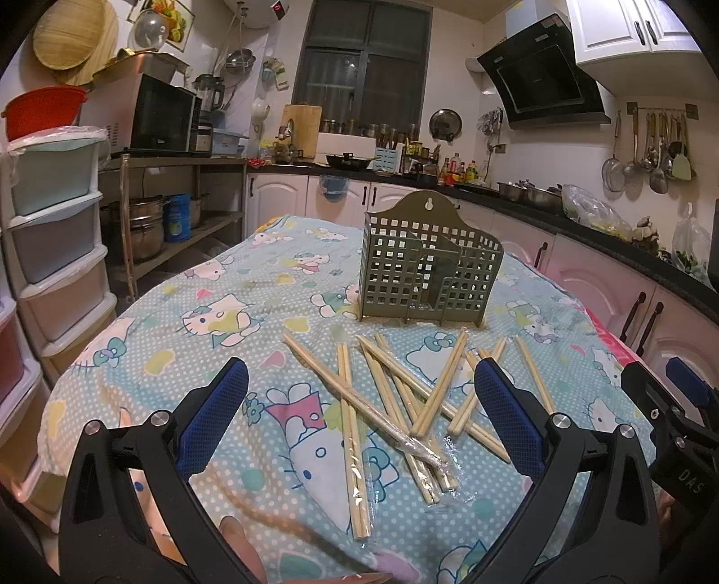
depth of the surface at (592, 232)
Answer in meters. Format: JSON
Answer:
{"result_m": 0.515}
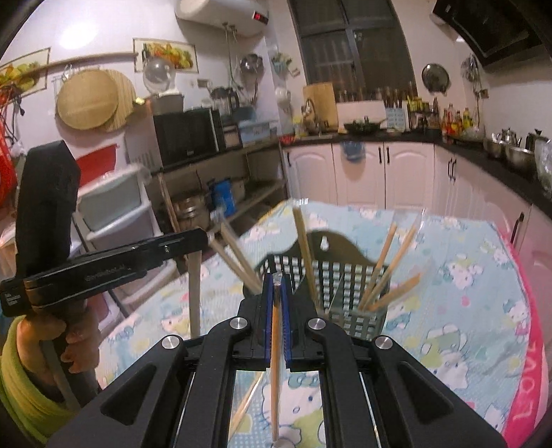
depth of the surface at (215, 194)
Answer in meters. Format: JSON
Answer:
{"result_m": 1.197}
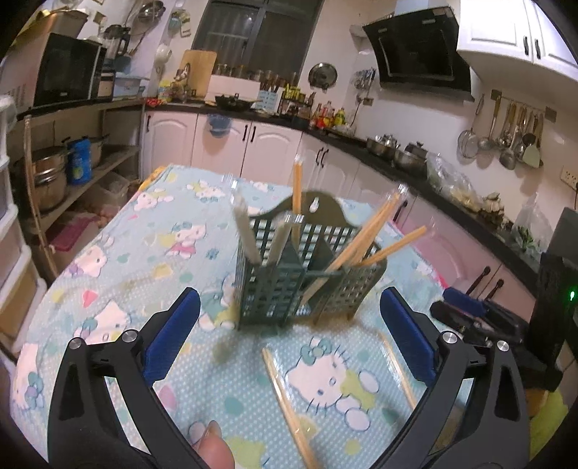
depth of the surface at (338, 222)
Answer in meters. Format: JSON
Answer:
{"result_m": 0.299}
